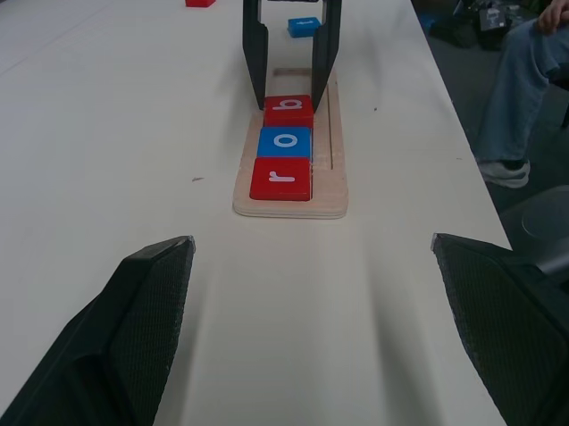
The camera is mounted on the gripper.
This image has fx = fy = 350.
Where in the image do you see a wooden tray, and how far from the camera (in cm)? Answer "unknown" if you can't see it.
(332, 140), 22.3 centimetres
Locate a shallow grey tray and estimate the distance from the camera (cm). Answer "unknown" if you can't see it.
unknown
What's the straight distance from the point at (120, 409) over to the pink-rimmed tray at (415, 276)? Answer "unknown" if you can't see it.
unknown
